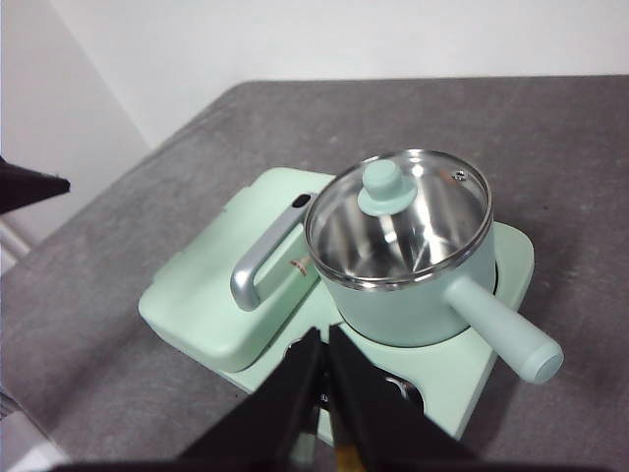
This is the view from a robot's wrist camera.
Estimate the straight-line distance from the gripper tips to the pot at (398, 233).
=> 0.236 m
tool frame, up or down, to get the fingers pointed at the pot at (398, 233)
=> down
